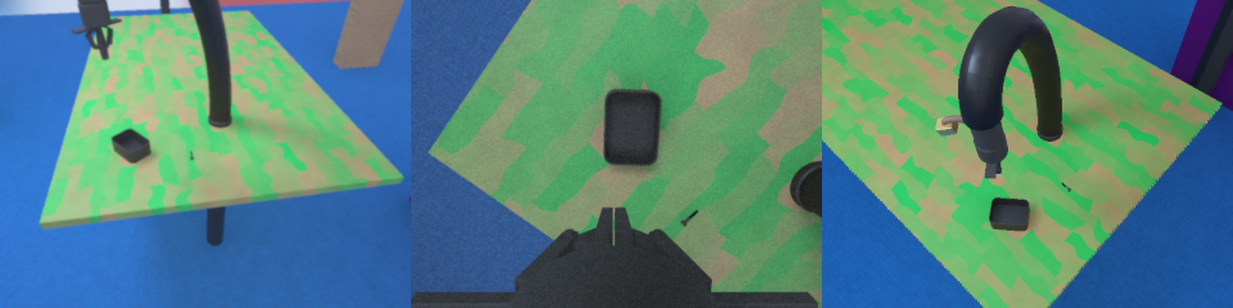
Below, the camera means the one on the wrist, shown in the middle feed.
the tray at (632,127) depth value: 48.3 cm
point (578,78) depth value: 46.6 cm
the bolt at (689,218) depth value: 52.1 cm
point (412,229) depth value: 138.4 cm
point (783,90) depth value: 47.2 cm
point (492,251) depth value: 141.5 cm
